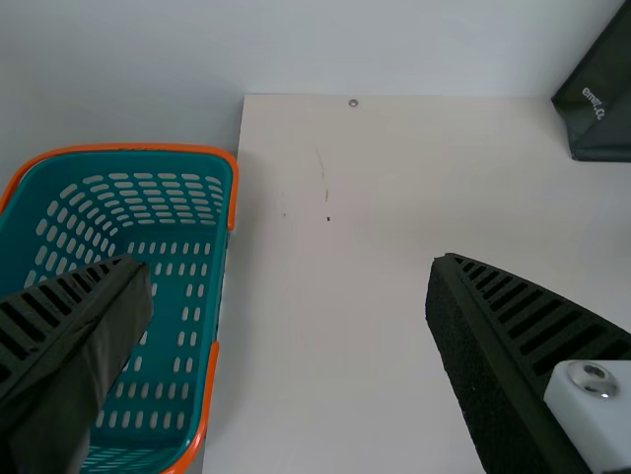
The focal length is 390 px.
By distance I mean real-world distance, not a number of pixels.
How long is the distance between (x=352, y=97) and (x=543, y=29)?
0.271m

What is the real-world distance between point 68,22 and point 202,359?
472mm

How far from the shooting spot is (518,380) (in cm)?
7.1

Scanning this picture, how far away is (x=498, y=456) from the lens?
0.072 m

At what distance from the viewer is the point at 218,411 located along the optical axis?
15.71 inches

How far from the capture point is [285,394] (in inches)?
15.99

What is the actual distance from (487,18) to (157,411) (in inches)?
27.05

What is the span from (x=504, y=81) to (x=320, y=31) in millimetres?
292

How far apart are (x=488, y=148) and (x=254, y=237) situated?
1.181 ft

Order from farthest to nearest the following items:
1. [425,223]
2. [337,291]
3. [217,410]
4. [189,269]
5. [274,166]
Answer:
[189,269] → [274,166] → [425,223] → [337,291] → [217,410]

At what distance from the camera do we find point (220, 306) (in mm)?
451

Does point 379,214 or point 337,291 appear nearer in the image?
point 337,291

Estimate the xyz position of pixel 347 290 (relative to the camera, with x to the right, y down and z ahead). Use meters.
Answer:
(0.038, 0.071, 0.459)

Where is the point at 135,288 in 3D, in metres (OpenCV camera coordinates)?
(-0.048, 0.015, 0.101)

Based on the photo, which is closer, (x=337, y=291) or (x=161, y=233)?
(x=337, y=291)

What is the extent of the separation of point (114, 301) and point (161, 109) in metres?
0.615

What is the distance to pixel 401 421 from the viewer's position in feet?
1.294

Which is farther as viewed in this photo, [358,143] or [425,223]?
[358,143]

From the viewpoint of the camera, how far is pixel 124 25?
0.504 meters

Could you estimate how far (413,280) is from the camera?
18.33 inches

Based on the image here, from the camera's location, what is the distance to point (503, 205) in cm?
51.4

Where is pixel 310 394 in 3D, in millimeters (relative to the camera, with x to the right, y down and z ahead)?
(-6, 173, 406)

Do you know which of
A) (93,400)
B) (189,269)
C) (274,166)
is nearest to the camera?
(93,400)
